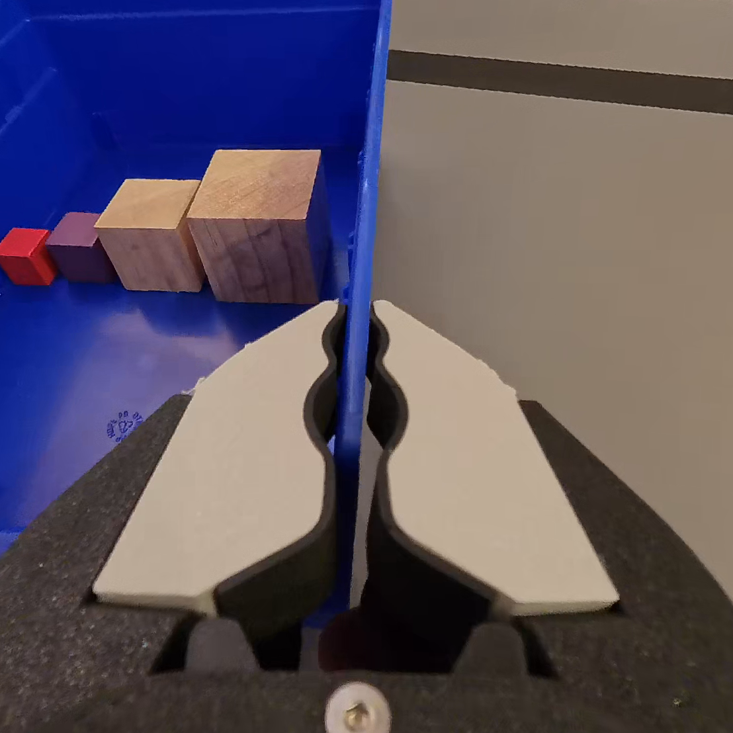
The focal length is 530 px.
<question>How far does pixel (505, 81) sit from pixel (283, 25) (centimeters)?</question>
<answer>18 cm.</answer>
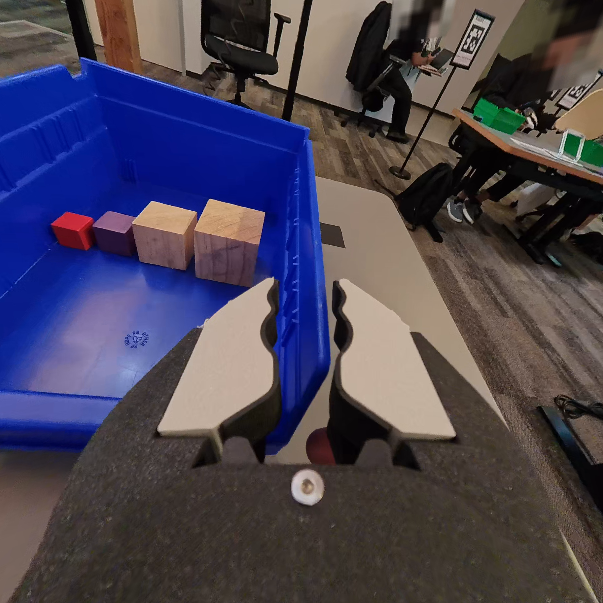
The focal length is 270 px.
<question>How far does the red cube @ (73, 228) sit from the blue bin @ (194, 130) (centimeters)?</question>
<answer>15 cm.</answer>
